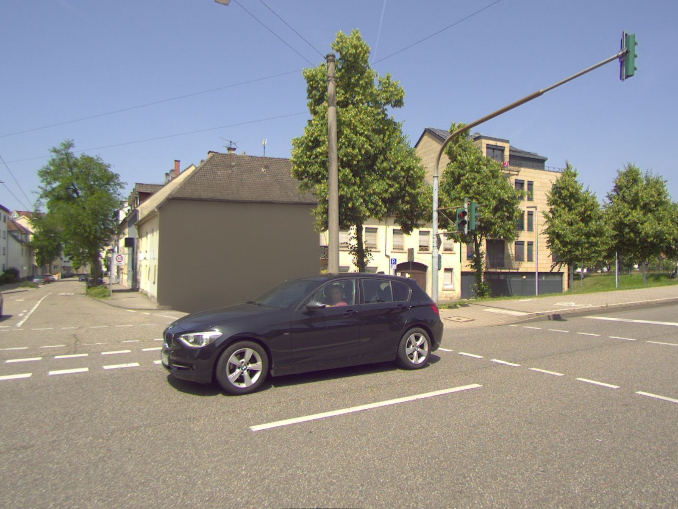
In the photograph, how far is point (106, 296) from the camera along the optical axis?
1358 inches

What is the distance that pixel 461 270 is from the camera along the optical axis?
35.9 meters

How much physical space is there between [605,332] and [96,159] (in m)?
42.0

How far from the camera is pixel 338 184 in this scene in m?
16.7

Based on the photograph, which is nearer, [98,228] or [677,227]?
[677,227]

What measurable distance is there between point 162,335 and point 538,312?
35.0ft

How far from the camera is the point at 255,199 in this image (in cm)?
2793

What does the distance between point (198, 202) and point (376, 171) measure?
13.0 meters

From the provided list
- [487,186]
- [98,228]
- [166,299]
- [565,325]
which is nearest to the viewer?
[565,325]

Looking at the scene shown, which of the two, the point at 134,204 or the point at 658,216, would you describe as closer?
the point at 658,216

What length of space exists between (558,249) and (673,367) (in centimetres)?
1931

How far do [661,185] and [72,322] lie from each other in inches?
1345

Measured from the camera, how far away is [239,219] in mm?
27532

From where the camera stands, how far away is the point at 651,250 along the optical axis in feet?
96.4

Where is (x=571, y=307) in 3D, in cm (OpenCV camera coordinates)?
(746, 164, 1368)

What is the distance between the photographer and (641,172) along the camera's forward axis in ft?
95.9

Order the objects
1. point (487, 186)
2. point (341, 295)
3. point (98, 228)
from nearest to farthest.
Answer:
point (341, 295) → point (487, 186) → point (98, 228)

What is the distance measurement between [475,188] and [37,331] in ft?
63.9

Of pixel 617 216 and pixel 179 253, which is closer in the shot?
pixel 179 253

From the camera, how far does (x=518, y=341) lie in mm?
8758

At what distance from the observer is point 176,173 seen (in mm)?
45322

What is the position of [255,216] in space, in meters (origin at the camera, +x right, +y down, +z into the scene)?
(-5.68, -2.43, 28.02)

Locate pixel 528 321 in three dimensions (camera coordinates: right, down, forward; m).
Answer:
(5.25, 1.79, 11.81)
